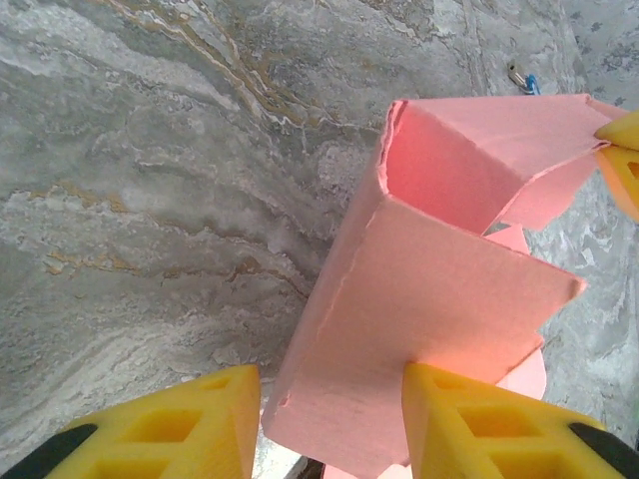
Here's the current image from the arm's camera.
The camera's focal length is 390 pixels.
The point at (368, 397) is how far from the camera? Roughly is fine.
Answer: The camera is 0.10 meters from the point at (368, 397).
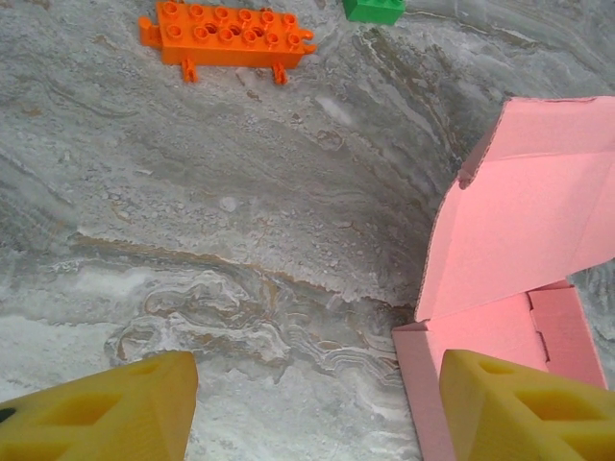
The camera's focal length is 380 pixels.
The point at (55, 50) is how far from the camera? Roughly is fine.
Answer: The camera is 0.22 meters from the point at (55, 50).
